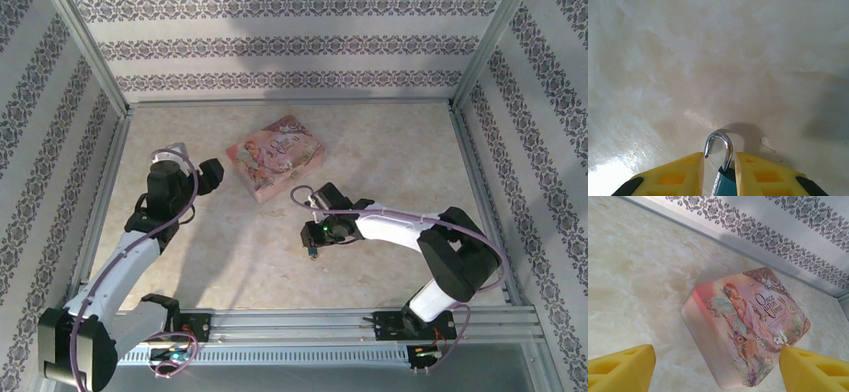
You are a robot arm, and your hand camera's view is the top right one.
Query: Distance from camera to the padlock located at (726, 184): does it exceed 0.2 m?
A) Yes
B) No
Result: B) No
